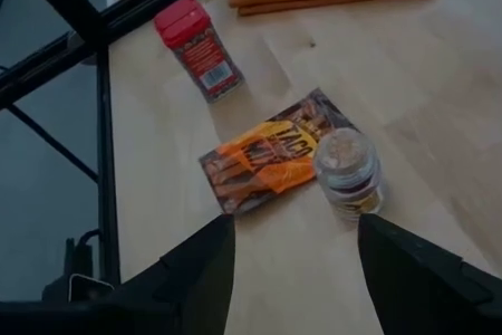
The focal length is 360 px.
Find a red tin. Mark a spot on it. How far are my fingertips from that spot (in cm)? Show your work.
Where the fingertips would meet: at (296, 227), depth ~ 10.9 cm
Red tin: at (194, 45), depth ~ 32.9 cm
Ahead = object depth - fingertip depth = 32.9 - 10.9 = 22.0 cm
Right of the fingertips ~ -7.1 cm
Down from the fingertips ~ -12.8 cm
Distance = sqrt(ahead**2 + right**2 + down**2) = sqrt(22.0**2 + (-7.1)**2 + (-12.8)**2) = 26.4 cm
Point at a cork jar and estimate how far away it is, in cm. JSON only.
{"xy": [345, 172], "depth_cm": 21.2}
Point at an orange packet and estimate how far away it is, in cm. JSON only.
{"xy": [264, 164], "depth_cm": 28.8}
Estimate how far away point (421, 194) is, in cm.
24.5
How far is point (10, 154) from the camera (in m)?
2.066
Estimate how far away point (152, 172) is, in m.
0.359
